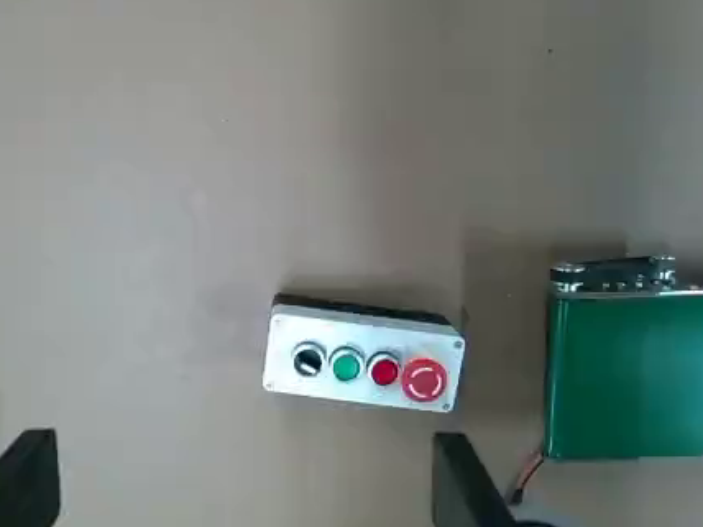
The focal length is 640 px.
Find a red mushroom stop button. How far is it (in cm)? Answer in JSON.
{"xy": [424, 378], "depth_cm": 53.9}
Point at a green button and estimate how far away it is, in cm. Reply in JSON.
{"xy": [344, 365], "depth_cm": 54.6}
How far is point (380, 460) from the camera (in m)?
0.643
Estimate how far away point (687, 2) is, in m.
0.570
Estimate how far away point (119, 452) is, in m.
0.640
